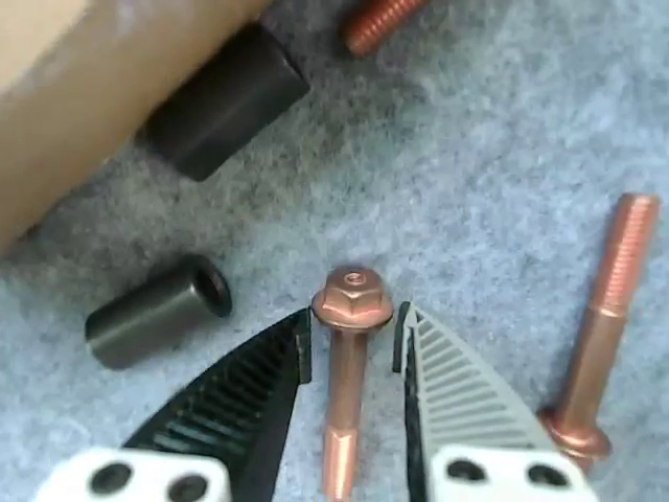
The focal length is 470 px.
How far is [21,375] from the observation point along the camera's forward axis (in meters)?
0.14

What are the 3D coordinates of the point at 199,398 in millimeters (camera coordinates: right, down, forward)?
(-26, 29, 93)

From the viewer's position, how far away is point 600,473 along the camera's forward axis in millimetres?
142

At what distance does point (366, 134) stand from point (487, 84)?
0.03 m

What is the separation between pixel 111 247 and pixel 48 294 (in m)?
0.02

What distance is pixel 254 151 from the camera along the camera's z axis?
0.12 m

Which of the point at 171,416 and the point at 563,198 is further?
the point at 563,198

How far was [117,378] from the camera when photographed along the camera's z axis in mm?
139

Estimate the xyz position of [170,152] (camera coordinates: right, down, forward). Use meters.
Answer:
(-0.035, -0.021, 0.101)

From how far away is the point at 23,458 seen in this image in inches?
5.93

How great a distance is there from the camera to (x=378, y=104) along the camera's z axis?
0.364ft

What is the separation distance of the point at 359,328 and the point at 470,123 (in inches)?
2.17

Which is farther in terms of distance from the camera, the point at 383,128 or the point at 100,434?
the point at 100,434

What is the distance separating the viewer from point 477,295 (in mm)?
125

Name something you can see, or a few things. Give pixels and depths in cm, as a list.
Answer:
- bolt [353, 304]: 11.2 cm
- carpet [502, 157]: 11.3 cm

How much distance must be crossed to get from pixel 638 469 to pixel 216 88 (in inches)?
6.23

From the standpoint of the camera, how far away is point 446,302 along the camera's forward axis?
12.7 cm

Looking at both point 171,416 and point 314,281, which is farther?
point 314,281
